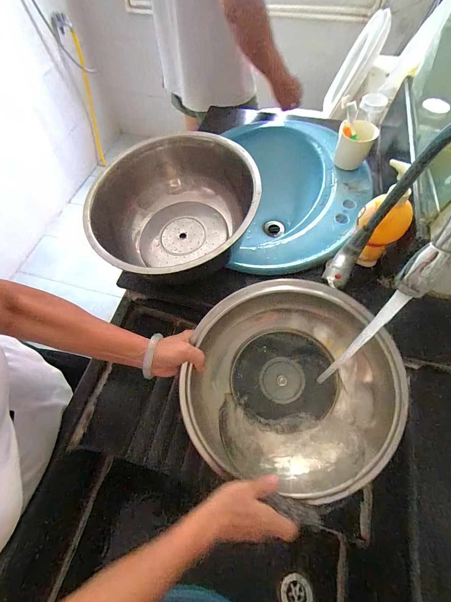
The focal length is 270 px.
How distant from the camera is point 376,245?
504 millimetres

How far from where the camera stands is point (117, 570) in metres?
0.287

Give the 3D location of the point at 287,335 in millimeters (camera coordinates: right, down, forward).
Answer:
(99, 56, 435)

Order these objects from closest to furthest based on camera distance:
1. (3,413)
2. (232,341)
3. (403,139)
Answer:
(3,413) < (232,341) < (403,139)

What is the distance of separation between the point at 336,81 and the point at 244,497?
1.679 metres

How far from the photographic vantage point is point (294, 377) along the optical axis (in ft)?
1.462

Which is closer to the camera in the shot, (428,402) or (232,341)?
(232,341)

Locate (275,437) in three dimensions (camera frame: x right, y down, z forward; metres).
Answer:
(0.076, 0.211, 0.416)

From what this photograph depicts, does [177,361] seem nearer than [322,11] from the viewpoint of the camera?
Yes

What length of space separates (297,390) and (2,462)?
391 millimetres

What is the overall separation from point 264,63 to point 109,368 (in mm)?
928

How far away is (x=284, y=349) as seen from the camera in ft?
1.451

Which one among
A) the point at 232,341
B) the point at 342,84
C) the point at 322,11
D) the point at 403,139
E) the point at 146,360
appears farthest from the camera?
the point at 322,11

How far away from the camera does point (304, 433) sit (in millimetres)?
411

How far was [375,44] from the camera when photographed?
1.043 m

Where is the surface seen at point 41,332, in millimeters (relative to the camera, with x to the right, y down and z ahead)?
(-240, 42, 335)

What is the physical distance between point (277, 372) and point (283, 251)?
0.260 m

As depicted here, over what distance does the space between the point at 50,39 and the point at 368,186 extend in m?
2.055

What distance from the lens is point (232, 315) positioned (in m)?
0.409

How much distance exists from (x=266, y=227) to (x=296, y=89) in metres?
0.479

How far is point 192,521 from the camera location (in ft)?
1.047

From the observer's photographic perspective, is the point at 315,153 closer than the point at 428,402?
No

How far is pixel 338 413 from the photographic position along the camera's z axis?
16.43 inches
